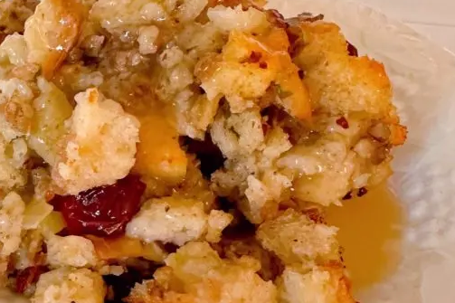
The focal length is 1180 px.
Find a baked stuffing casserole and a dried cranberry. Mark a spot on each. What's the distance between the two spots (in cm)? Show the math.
Baked stuffing casserole: at (138, 159), depth: about 31.2 cm
Dried cranberry: at (101, 208), depth: about 30.6 cm
Gap in the image plane: about 1.6 cm
Depth gap = 31.2 - 30.6 = 0.6 cm
Straight-line distance = sqrt(gap in the image plane^2 + depth gap^2) = sqrt(1.6^2 + 0.6^2) = 1.7 cm
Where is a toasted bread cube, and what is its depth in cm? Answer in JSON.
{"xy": [206, 300], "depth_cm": 28.9}
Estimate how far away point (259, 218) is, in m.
0.317
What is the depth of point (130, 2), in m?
0.329
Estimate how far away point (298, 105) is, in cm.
32.0
